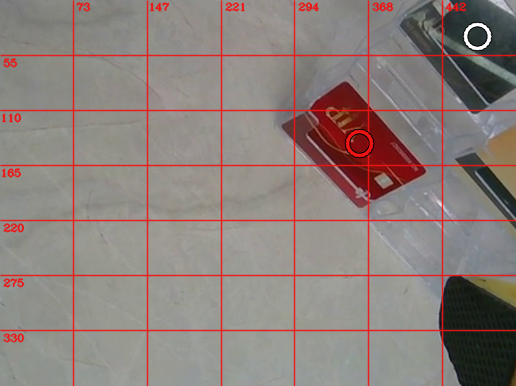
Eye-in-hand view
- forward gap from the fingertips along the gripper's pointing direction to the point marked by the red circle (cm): 20.0
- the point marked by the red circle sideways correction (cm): right by 9.7
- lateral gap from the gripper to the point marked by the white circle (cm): right by 16.4
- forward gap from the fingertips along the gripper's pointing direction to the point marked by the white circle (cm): 21.1
